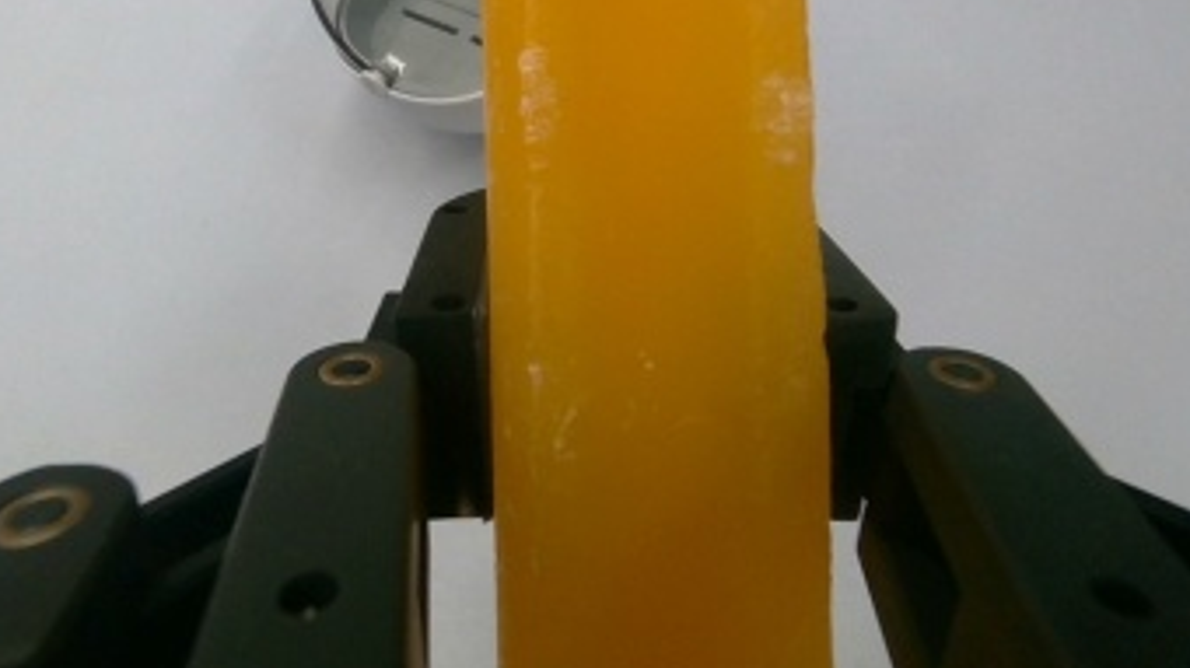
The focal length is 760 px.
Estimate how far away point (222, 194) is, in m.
0.27
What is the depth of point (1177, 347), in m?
0.23
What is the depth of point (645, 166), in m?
0.08
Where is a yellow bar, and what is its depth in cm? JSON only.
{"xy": [659, 299], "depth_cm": 7.5}
